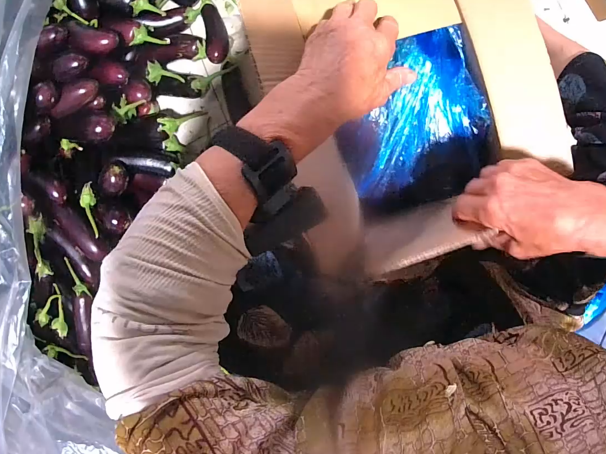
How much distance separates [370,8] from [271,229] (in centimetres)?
22.2

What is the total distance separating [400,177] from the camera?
1.319 feet

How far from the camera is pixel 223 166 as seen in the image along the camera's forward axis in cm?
21.6

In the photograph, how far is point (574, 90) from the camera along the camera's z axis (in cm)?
32.9

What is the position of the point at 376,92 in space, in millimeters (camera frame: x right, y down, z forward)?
(60, -112, 262)

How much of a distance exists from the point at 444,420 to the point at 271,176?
224 millimetres

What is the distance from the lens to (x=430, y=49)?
32.7cm

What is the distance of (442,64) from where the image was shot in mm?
333

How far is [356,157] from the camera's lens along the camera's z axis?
384mm

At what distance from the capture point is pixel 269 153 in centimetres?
21.8

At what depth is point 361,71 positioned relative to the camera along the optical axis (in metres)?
0.243

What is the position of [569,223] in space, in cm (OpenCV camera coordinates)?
(19.9, 0.3, 19.8)

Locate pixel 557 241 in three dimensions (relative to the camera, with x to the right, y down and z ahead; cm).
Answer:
(19.4, 1.6, 20.8)

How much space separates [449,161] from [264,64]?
0.250m

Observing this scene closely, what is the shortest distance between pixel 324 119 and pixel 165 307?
0.546 feet

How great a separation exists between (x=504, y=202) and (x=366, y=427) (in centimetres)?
21.8

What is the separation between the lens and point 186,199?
20.6 centimetres
